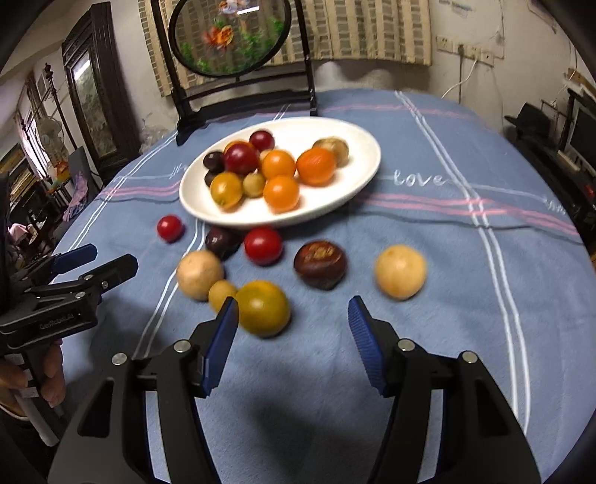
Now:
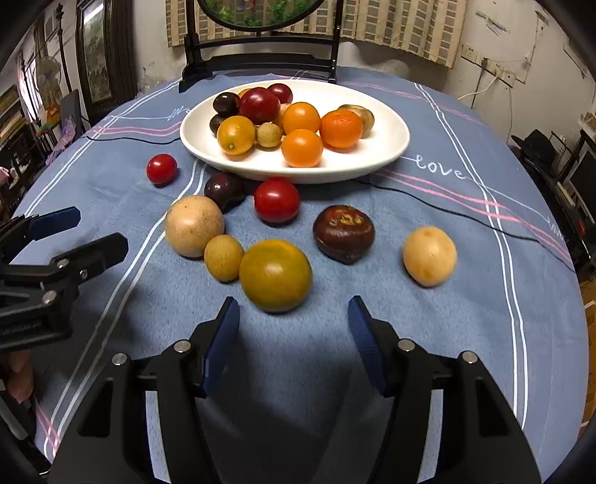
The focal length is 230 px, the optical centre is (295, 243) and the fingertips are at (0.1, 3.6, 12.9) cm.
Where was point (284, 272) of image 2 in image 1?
[264, 306]
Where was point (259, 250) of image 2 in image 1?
[244, 290]
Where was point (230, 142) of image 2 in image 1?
[220, 198]
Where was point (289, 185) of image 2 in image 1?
[271, 231]
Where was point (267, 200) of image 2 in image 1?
[254, 247]
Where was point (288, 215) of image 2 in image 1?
[273, 256]
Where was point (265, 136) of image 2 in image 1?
[250, 187]
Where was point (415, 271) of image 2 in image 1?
[386, 289]
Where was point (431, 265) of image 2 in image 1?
[397, 282]
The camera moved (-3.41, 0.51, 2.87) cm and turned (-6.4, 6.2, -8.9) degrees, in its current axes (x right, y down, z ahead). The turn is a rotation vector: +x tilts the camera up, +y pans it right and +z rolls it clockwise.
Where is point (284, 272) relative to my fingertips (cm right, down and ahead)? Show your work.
In image 1: (264, 306)
Lens distortion: small
Without the rotation = (264, 306) rotated by (6.4, -6.2, 8.9) degrees = (232, 273)
Parallax in x = 232 - 284 = -52 px
Pixels from centre = 232 - 295 = -63 px
Depth = (focal length * move right - pixels from centre * move ahead) / parallax = (230 * (-3.41) - (-63) * 2.87) / (-52) = (-784.3 - (-180.81)) / (-52) = -603.49 / (-52) = 11.6 cm
Right of the camera = (x - centre x) * depth / focal length = (284 - 295) * 11.6 / 230 = -0.6 cm
Down from the camera = (y - centre y) * depth / focal length = (272 - 243) * 11.6 / 230 = 1.5 cm
Offset = (right, down, depth) - fingertips = (-0.6, 1.5, 11.6) - (0.1, 3.6, 12.9) = (-0.7, -2.1, -1.3) cm
Between the fingers? no
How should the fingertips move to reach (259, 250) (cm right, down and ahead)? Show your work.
In image 1: (244, 290)
Lens distortion: small
Without the rotation = (244, 290) rotated by (6.4, -6.2, 8.9) degrees = (213, 254)
Parallax in x = 213 - 259 = -46 px
Pixels from centre = 213 - 295 = -82 px
Depth = (focal length * move right - pixels from centre * move ahead) / parallax = (230 * (-3.41) - (-82) * 2.87) / (-46) = (-784.3 - (-235.34)) / (-46) = -548.96 / (-46) = 11.9 cm
Right of the camera = (x - centre x) * depth / focal length = (259 - 295) * 11.9 / 230 = -1.9 cm
Down from the camera = (y - centre y) * depth / focal length = (250 - 243) * 11.9 / 230 = 0.4 cm
Offset = (right, down, depth) - fingertips = (-1.9, 0.4, 11.9) - (0.1, 3.6, 12.9) = (-2.0, -3.2, -1.0) cm
Between the fingers? no
